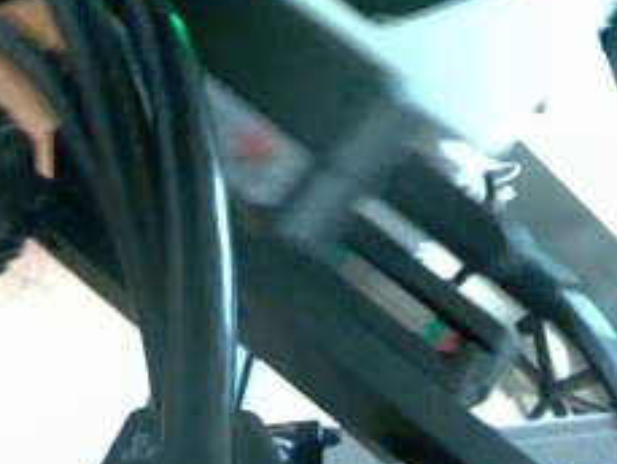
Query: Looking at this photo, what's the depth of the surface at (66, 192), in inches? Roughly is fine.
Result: 8 inches
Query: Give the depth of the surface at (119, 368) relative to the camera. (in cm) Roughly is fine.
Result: 60 centimetres
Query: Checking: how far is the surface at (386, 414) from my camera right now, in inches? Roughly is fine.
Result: 6 inches
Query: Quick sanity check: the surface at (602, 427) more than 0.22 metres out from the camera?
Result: yep
